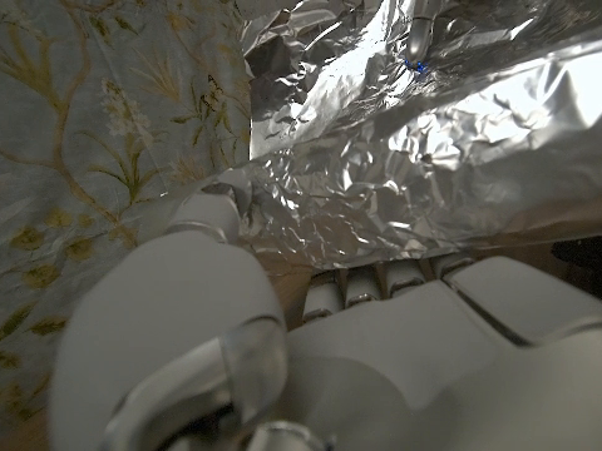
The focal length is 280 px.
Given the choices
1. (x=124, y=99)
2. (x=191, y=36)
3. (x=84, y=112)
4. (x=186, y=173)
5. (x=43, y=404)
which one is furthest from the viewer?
(x=191, y=36)

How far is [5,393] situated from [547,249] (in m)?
0.623

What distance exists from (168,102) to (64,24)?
0.520 feet

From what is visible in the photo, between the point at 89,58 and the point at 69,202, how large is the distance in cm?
20.9

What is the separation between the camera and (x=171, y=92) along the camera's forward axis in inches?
22.37

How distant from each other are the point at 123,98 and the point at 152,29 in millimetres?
166

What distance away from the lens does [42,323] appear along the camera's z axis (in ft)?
1.226

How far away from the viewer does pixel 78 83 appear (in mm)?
436

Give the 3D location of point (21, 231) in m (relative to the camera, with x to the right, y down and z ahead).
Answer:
(-0.333, 0.007, 0.366)

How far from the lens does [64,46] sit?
429mm

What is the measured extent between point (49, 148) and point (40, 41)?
13.3 cm

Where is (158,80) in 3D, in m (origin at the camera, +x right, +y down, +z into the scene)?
(-0.262, -0.247, 0.551)

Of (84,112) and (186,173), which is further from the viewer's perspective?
(186,173)

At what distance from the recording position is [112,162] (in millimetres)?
457

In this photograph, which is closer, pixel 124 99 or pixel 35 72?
pixel 35 72

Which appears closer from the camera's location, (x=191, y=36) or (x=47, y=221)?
(x=47, y=221)

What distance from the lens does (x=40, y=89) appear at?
39.7 centimetres

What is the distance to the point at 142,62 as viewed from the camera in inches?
20.88

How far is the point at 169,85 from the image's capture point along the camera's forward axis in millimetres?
569

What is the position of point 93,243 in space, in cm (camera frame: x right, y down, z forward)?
(-29.3, 2.5, 42.4)

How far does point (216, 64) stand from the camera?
68.8 cm

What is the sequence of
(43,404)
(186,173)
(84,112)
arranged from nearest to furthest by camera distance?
(43,404), (84,112), (186,173)

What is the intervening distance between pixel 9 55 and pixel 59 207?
0.568 feet
